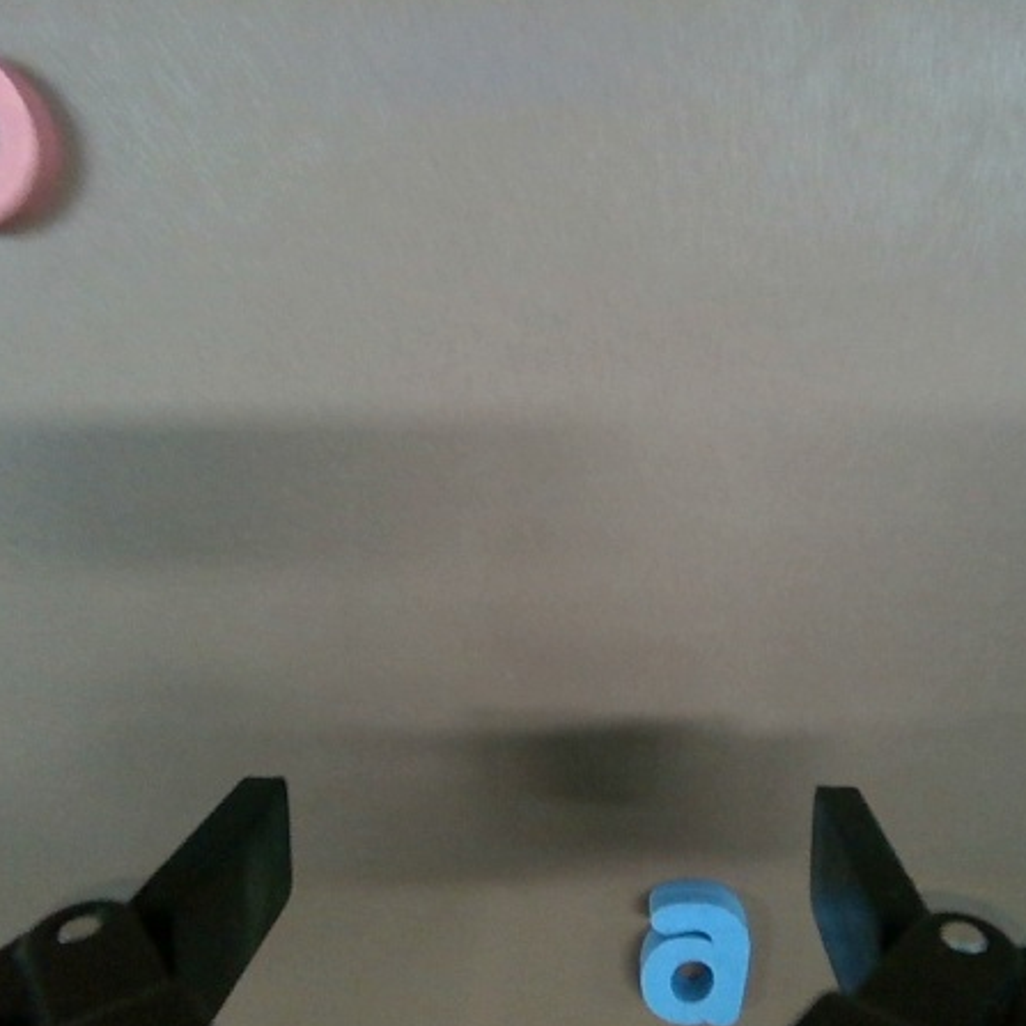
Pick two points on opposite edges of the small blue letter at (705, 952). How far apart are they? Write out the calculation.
Physical span ≈ 2.4 cm
Edge pixels: (641, 952), (749, 952)
Apparent span = 749 - 641 = 108 px
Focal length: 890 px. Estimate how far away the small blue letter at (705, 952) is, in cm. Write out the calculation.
Depth = focal length · physical span / apparent span = 890 · 2.4 / 108 = 19.8 cm
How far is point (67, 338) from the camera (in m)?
0.174
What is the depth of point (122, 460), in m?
0.180
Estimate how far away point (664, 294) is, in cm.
17.2
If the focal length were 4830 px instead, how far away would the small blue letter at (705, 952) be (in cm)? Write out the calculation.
Depth = focal length · physical span / apparent span = 4830 · 2.4 / 108 = 107.3 cm
